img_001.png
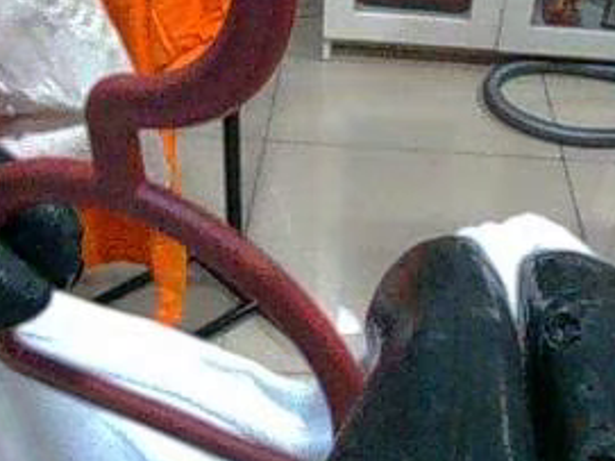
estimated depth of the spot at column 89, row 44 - 30 in
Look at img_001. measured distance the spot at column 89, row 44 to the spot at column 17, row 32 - 2 in
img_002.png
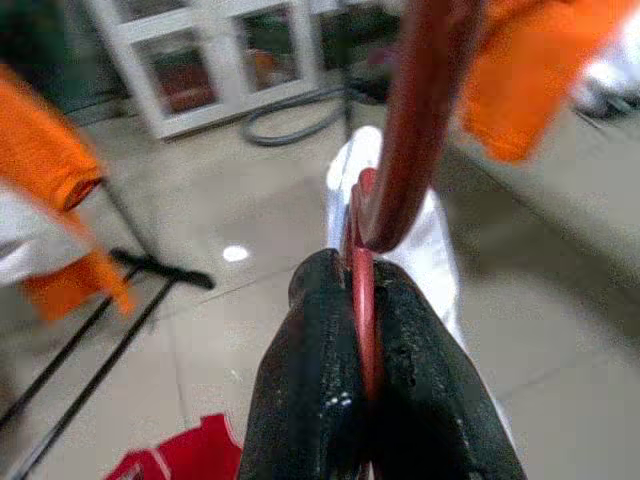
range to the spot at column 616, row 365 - 33 in
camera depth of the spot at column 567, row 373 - 33 in
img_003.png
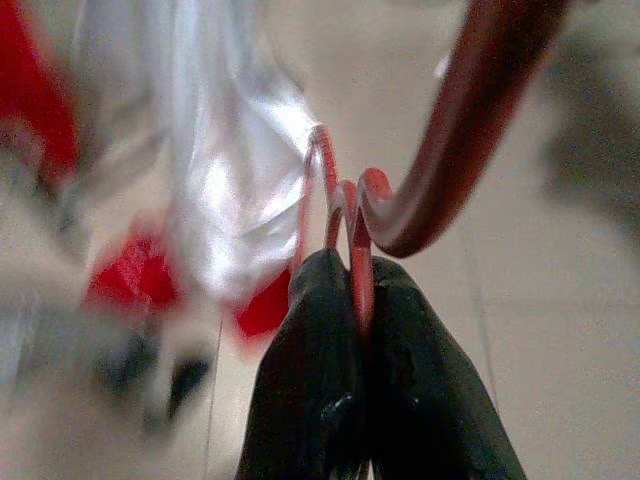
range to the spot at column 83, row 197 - 40 in
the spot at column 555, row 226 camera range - 37 in
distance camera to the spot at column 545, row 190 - 39 in
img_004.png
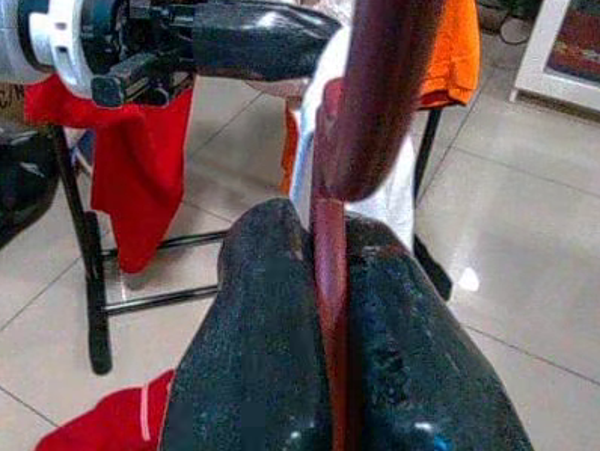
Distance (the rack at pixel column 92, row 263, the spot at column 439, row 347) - 45 in
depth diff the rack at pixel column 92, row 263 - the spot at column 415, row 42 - 43 in
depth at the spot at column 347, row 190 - 3 in
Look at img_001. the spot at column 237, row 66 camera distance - 4 in
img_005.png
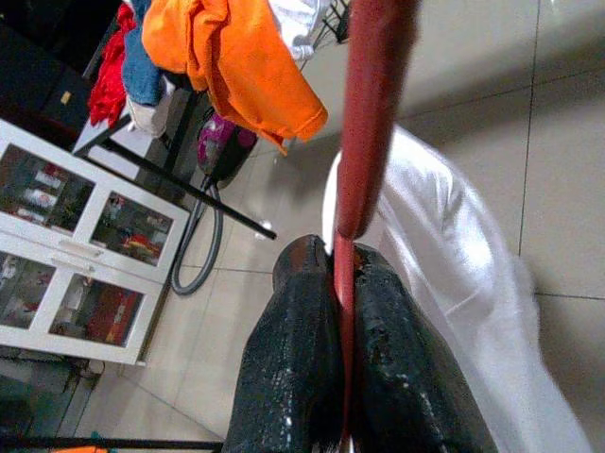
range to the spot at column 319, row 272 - 3 in
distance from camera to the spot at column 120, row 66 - 33 in
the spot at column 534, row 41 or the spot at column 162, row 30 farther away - the spot at column 534, row 41
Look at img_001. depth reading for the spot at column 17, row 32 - 30 in
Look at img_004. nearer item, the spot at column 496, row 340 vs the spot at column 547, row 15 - the spot at column 496, row 340
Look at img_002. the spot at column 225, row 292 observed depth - 43 in
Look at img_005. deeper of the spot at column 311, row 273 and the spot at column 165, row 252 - the spot at column 165, row 252
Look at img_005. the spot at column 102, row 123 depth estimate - 34 in
